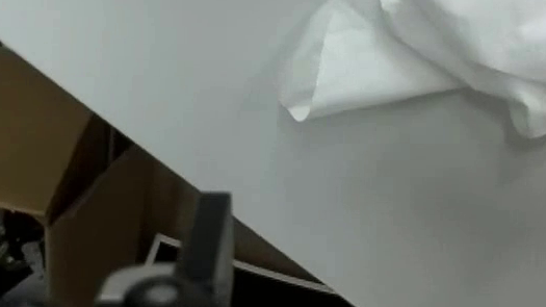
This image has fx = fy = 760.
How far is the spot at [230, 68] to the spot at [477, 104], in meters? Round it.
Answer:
Roughly 0.16 meters.
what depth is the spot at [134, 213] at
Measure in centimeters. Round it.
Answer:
It's about 118 centimeters away.
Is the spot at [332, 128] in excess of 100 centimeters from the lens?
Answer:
no
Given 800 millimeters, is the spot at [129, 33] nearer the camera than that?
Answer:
yes
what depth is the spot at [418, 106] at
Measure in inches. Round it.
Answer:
Maybe 19 inches.
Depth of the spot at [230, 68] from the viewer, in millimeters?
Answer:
481 millimeters from the camera.
